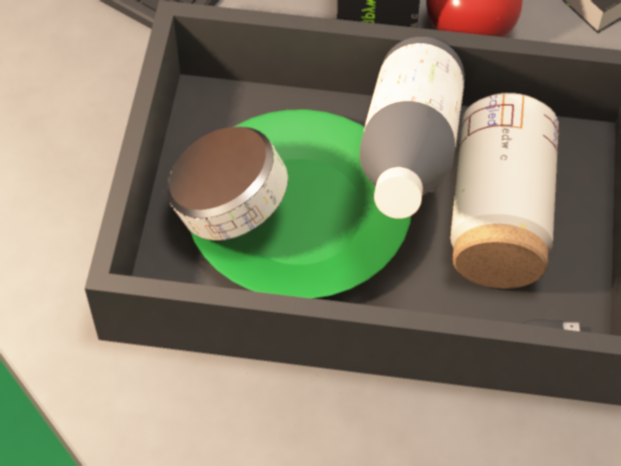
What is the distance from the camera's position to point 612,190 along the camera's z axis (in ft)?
3.461

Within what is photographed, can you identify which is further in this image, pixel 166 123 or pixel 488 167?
pixel 166 123

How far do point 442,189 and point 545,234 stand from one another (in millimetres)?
114

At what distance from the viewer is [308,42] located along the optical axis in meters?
1.057

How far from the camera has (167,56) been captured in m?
1.049

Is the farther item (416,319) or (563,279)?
(563,279)

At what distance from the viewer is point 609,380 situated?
0.931 m

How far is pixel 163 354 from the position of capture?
3.219ft

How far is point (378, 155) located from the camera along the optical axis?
0.905 meters

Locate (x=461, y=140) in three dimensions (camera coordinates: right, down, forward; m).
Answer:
(0.113, -0.070, 1.027)

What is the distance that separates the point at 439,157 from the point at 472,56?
16.5cm

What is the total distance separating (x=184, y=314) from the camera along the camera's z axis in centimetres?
93.5

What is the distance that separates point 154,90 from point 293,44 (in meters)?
0.120

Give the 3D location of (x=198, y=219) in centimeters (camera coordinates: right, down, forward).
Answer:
(-7.9, -0.9, 96.9)

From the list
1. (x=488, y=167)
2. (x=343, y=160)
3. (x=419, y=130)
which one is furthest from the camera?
(x=343, y=160)

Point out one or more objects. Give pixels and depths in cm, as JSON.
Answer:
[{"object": "bottle", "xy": [412, 123], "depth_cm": 90.9}, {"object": "jar", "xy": [505, 191], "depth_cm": 96.6}]

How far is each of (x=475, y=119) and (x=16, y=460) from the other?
94.8 cm

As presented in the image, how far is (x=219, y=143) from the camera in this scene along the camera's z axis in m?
1.001
